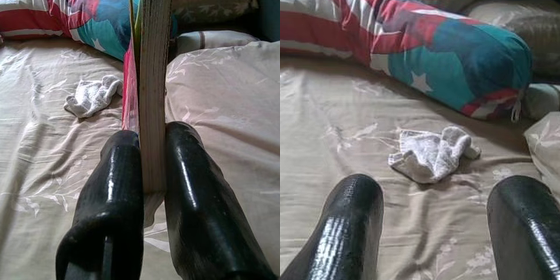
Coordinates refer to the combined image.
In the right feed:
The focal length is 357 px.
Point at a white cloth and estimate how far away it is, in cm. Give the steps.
Position in the image: (430, 153)
Endpoints: (388, 159), (480, 151)
Span in pixels = √((480 - 388)² + (159 - 151)²) = 92 px
Actual span ≈ 19.6 cm
Distance = focal length · actual span / span in pixels = 357 · 19.6 / 92 = 76.1 cm
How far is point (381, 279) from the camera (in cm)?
49.0
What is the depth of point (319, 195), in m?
0.610
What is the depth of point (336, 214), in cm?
7.6
